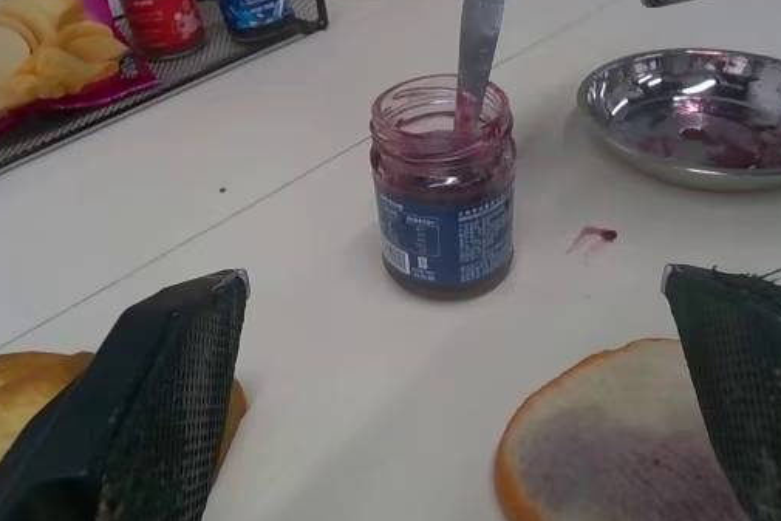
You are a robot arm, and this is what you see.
What does the jam jar at (444, 180) measure lengthwise? 8.8 cm
Does the jam jar at (444, 180) have a width larger than 3 cm? Return a boolean. True
The jam jar at (444, 180) or the bread slice at (610, 478): which one is farther away from the camera? The jam jar
